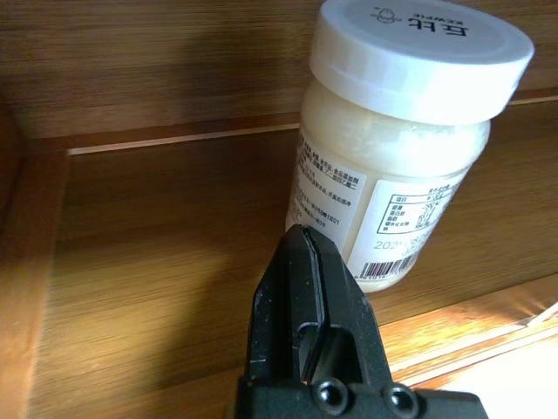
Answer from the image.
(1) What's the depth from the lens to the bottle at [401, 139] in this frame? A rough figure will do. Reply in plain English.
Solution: Its depth is about 9cm.
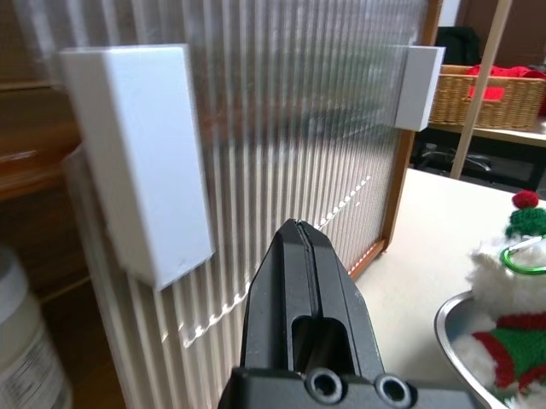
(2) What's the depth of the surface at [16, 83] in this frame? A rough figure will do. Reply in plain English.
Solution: Its depth is about 9cm.
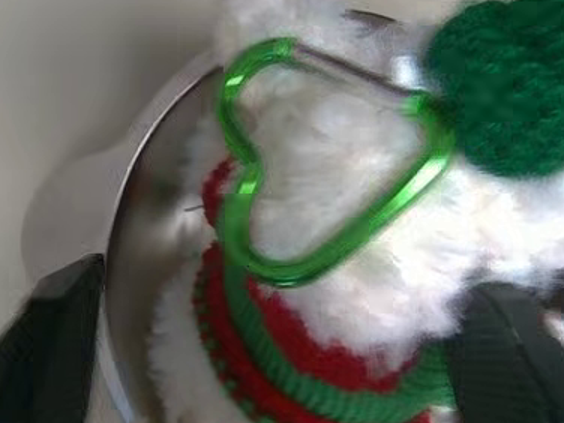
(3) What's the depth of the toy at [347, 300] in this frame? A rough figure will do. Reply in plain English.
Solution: Its depth is about 10cm.
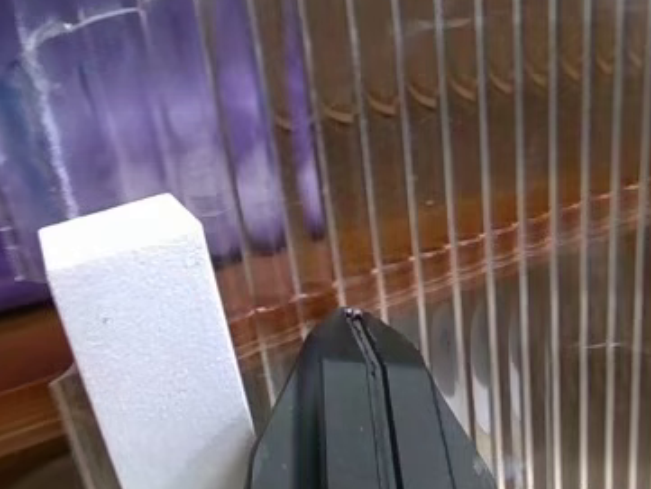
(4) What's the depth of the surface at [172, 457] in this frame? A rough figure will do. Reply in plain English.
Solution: Its depth is about 9cm.
